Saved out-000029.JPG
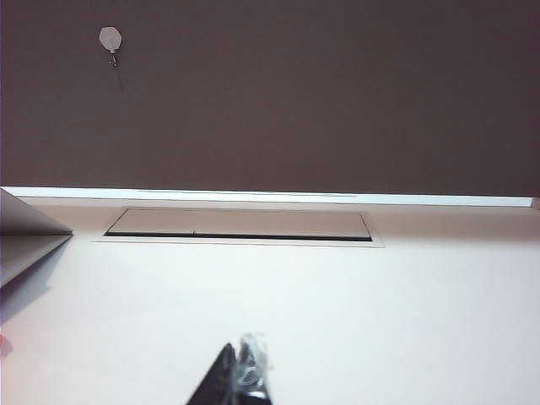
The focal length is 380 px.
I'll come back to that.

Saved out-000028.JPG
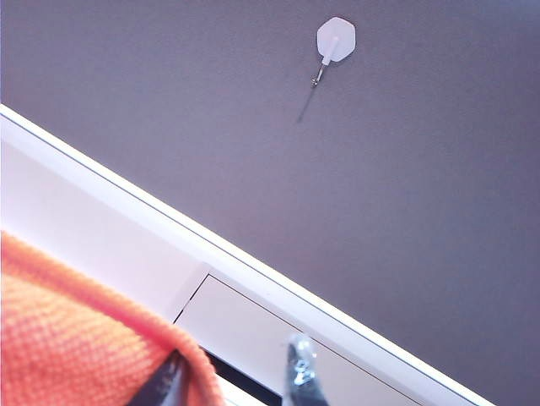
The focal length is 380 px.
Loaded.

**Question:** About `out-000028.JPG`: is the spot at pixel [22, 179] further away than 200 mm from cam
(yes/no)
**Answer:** Yes.

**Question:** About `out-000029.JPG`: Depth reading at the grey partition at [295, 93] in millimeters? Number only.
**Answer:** 572

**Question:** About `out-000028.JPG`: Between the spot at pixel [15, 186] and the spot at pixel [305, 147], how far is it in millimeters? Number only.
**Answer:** 280

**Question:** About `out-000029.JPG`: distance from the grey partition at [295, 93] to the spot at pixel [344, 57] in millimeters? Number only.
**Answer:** 85

